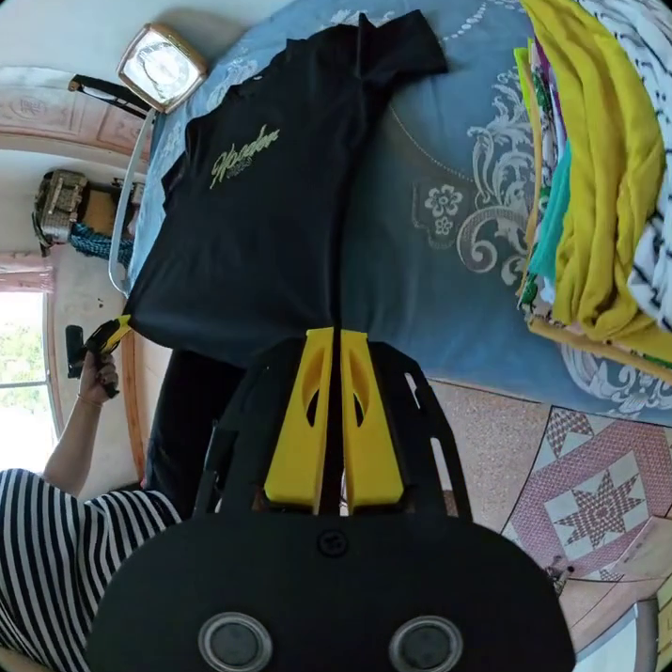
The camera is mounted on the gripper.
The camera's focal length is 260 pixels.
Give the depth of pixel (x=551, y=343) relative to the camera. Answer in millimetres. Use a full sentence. Along the camera's viewing axis, pixel (x=551, y=343) is 199 millimetres out.
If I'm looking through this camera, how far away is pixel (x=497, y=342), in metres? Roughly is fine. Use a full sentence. From the viewpoint of this photo, pixel (x=497, y=342) is 0.23 metres away.
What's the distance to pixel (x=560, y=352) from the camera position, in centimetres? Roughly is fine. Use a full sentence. In this image, the depth of pixel (x=560, y=352) is roughly 19 centimetres.
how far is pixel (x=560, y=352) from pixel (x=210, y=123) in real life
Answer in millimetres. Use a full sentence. The 3D distance between pixel (x=210, y=123) and pixel (x=560, y=352) comes to 934 millimetres.
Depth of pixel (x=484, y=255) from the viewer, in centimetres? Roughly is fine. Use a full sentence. Pixel (x=484, y=255) appears at a camera distance of 24 centimetres.
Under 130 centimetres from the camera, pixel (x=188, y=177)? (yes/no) yes
